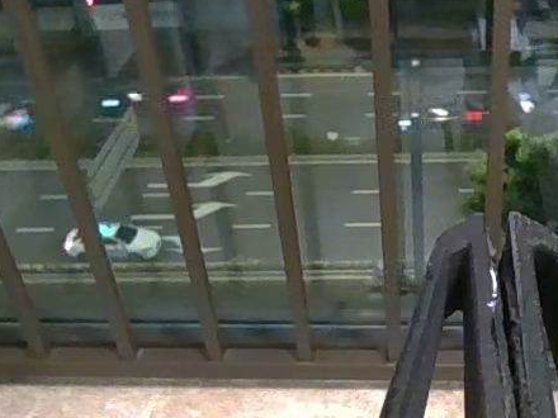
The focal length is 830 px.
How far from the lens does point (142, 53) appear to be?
3.116 ft

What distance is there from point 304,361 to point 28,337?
385mm

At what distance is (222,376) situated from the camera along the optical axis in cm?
117.6

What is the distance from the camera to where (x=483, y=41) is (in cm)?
87.4

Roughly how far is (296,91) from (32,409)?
0.60 m

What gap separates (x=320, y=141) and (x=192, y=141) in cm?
15.0

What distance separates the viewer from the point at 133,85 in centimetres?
97.7

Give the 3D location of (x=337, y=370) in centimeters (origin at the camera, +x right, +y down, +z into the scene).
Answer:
(8.0, 22.4, 114.6)

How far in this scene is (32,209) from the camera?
1.11m

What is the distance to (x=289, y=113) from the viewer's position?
3.169ft

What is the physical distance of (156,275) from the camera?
115.5 cm

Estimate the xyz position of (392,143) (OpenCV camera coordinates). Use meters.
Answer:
(0.129, -0.074, 0.957)

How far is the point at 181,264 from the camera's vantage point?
1135 millimetres

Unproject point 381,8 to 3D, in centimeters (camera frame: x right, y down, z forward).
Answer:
(10.5, -20.5, 86.9)

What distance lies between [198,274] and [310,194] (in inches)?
7.53

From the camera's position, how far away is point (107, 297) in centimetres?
115.6
